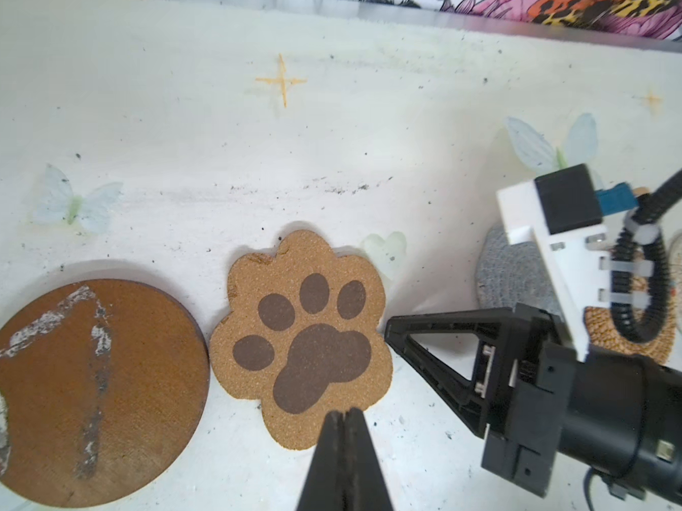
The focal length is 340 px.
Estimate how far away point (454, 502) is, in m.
0.243
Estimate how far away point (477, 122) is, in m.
0.286
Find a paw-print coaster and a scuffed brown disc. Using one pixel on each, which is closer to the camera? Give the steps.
Paw-print coaster: at (298, 348), depth ≈ 21.9 cm
Scuffed brown disc: at (92, 382), depth ≈ 18.2 cm
Depths: 18.2 < 21.9
Closer: scuffed brown disc
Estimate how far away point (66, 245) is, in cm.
19.5
